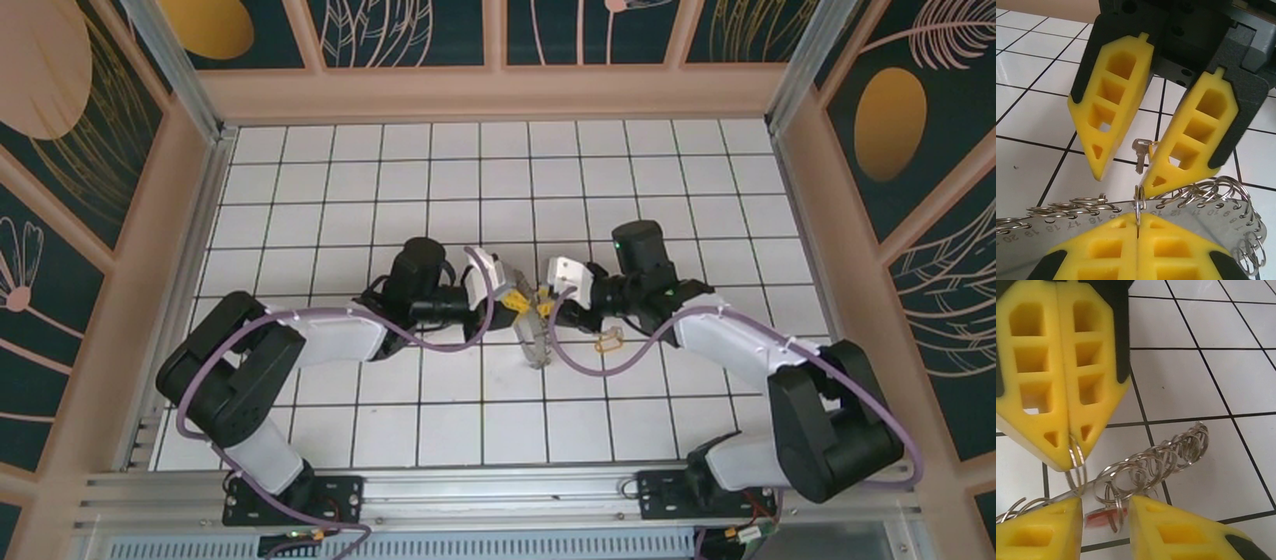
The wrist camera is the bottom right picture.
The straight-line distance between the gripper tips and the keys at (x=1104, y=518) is 11 cm.
